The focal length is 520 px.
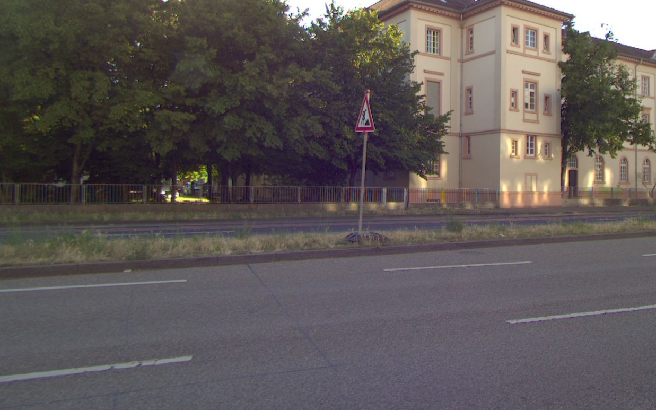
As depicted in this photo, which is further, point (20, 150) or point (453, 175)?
point (453, 175)

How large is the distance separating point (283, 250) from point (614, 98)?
29.2 m

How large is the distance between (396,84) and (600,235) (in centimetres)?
1649

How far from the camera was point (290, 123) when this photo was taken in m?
22.9

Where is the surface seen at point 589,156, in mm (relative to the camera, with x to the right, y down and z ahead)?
(22341, -3967, 42578)

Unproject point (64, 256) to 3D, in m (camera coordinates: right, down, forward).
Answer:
(-3.88, 0.72, 8.24)

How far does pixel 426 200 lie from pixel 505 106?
841cm

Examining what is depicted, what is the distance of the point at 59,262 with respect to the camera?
8031 mm

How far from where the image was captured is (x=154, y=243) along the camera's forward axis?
9.31 meters

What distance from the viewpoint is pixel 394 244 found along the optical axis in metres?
10.4

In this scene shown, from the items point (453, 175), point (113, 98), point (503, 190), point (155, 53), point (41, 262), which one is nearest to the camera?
point (41, 262)

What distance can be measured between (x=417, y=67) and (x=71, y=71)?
20.6 meters

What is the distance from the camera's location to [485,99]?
32946 mm

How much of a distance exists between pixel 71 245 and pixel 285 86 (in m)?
15.2

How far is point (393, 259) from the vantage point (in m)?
9.07

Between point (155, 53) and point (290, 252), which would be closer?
point (290, 252)

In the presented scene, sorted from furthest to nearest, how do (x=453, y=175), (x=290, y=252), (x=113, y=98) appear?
(x=453, y=175) > (x=113, y=98) > (x=290, y=252)

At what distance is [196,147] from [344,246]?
46.8 ft

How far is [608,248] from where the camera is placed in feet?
35.0

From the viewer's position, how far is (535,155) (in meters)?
33.6

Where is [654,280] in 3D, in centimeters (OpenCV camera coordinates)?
(480, 108, 734)

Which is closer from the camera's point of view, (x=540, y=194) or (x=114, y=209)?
(x=114, y=209)

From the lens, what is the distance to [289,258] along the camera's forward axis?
29.9 ft
